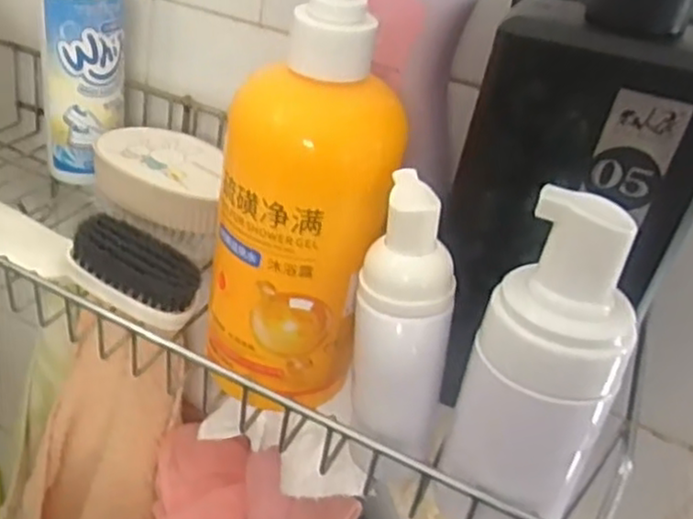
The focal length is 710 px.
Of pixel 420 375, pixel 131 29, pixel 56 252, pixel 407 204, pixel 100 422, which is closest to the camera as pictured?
pixel 407 204

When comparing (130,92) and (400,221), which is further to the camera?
(130,92)

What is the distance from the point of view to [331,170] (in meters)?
0.26

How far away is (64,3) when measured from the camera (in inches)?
14.58

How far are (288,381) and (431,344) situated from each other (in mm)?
66

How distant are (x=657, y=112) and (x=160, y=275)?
0.22 m

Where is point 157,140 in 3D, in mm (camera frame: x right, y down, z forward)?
(-111, -70, 406)

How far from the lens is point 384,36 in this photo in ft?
1.01

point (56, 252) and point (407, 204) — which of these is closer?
point (407, 204)

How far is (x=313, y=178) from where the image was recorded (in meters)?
0.26

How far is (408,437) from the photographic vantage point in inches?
10.91

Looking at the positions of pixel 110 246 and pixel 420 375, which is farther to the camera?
pixel 110 246

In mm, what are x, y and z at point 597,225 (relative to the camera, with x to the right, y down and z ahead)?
(70, -10, 218)

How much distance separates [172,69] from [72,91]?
0.219 feet

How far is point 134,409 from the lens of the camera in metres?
0.48

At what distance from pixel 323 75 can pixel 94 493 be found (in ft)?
1.25

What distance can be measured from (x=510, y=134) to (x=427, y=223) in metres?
0.04

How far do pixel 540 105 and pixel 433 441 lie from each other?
13.1 centimetres

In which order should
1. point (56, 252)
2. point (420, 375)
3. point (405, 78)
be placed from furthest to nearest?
point (56, 252)
point (405, 78)
point (420, 375)

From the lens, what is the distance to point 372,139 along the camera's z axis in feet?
0.85

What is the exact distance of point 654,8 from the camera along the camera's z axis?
0.24 meters

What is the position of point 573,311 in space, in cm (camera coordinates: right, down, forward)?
(6.8, 1.6, 23.3)

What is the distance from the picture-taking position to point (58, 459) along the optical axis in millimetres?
510
